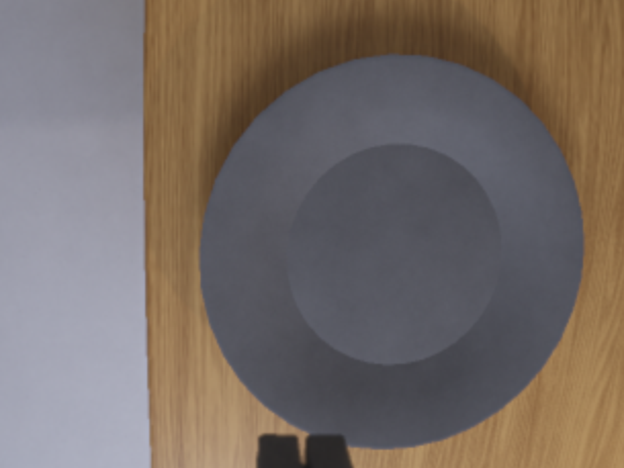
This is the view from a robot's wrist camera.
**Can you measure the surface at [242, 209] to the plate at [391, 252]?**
approx. 0.090 m

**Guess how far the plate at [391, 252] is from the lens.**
approx. 0.372 m

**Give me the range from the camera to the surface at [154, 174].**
approx. 0.349 m

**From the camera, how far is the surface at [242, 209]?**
approx. 0.344 m

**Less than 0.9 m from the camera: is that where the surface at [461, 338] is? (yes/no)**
yes

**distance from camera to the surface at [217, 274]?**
approx. 0.344 m

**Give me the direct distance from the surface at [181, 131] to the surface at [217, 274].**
approx. 0.081 m

